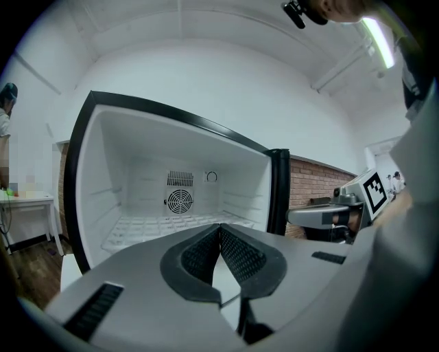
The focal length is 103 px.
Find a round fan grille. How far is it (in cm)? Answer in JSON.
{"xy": [180, 201], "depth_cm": 32.0}
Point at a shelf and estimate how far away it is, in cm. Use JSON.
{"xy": [151, 224], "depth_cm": 21.4}
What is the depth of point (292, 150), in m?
0.83
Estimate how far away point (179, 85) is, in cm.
68.9
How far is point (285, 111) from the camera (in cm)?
84.7
